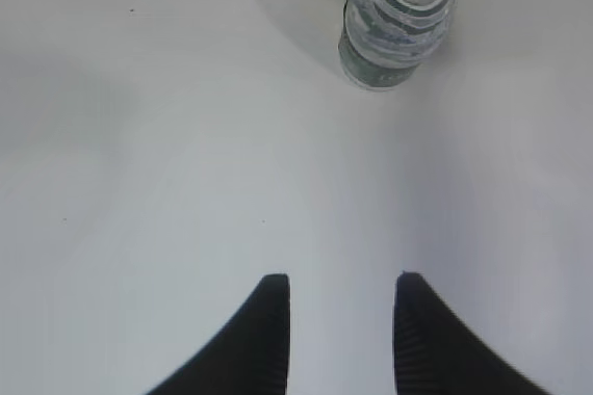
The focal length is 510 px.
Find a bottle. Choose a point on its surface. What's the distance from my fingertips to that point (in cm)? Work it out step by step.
Where the fingertips would meet: at (344, 327), depth: about 12.0 cm
Bottle: at (401, 3), depth: about 25.0 cm
Ahead = object depth - fingertip depth = 25.0 - 12.0 = 13.0 cm
Right of the fingertips: about 3.0 cm
Down from the fingertips: about -12.0 cm
Distance = sqrt(ahead^2 + right^2 + down^2) = sqrt(13.0^2 + 3.0^2 + (-12.0)^2) = 17.9 cm
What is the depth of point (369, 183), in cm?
39.0
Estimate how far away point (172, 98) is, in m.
0.387
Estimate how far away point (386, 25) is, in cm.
26.9
